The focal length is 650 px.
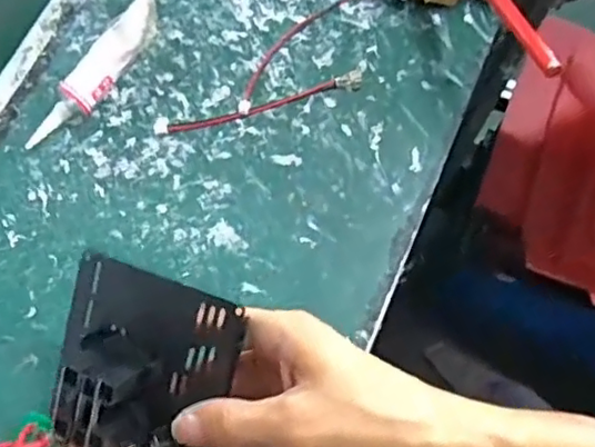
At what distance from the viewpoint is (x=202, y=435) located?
0.288 meters

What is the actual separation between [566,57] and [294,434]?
890 millimetres

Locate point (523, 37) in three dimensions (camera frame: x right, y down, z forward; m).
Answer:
(0.125, -0.104, 0.378)

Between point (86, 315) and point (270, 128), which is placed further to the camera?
point (270, 128)

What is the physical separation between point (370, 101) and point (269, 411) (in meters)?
0.227

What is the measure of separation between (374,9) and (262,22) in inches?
3.04

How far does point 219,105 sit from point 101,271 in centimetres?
15.6

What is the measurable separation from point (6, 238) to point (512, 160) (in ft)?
2.280

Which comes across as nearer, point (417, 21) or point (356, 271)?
point (356, 271)

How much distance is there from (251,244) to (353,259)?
0.201 feet

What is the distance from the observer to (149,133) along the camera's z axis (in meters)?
0.409

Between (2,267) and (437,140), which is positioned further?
(437,140)

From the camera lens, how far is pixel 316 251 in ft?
1.270

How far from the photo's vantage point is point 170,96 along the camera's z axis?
0.422m

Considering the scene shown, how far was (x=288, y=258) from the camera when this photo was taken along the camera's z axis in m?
0.384

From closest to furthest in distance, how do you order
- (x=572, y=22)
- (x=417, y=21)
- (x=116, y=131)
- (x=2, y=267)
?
1. (x=2, y=267)
2. (x=116, y=131)
3. (x=417, y=21)
4. (x=572, y=22)

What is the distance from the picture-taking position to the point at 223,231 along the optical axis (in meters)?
0.388

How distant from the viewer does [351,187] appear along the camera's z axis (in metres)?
0.404

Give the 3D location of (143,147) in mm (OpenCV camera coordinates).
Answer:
(-98, -48, 406)

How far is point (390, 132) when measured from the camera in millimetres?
420

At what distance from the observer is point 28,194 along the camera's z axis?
38.9 centimetres

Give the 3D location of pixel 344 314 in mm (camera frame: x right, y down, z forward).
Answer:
(26, 52, 374)

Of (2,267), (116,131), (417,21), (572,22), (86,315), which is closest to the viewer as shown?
(86,315)
